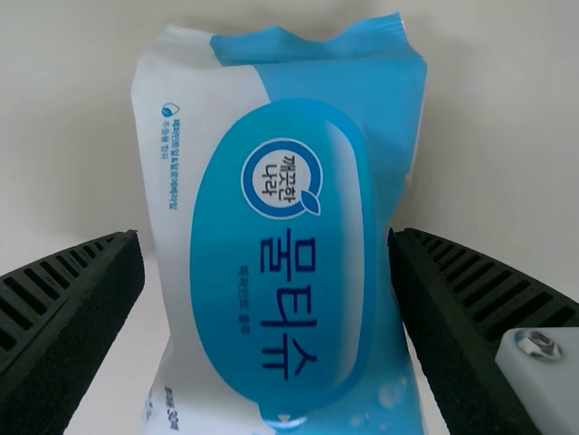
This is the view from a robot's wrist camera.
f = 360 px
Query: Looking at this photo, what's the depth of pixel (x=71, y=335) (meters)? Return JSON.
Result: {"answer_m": 0.074}
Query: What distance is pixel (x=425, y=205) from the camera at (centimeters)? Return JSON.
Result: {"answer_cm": 14.4}
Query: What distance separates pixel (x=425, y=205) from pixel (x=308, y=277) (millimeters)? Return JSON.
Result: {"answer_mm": 71}
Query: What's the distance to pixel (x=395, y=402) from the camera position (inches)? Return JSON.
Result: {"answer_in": 4.0}
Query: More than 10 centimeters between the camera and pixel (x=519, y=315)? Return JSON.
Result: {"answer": false}
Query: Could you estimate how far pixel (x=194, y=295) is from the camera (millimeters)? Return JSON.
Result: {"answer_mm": 99}
